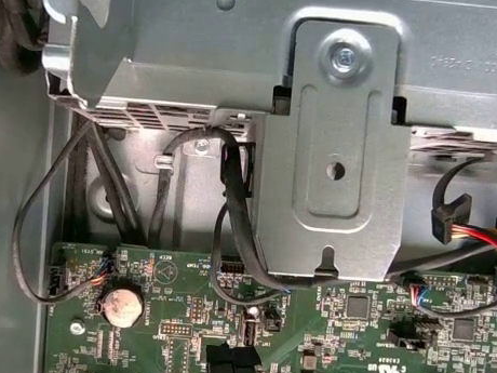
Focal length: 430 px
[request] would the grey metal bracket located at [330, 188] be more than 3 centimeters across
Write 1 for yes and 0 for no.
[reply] 1
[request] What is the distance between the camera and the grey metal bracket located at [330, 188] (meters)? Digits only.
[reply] 0.14
